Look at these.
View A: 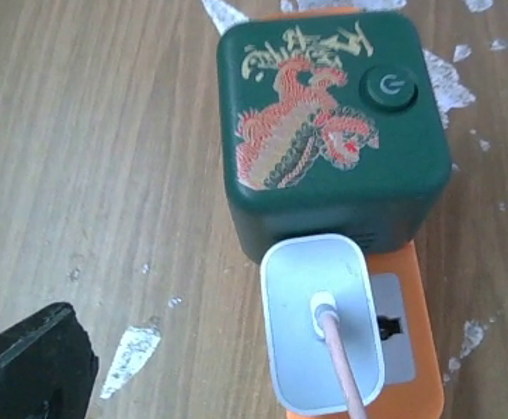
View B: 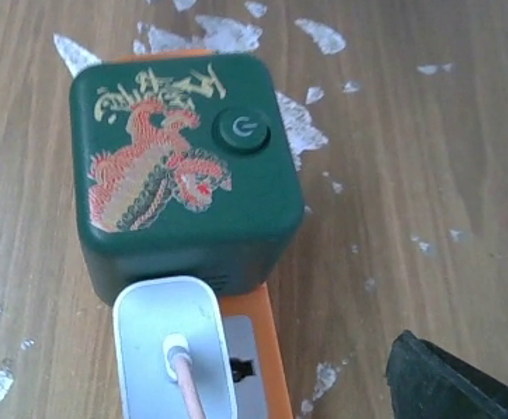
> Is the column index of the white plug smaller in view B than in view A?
Yes.
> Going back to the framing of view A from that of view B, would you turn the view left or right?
Left.
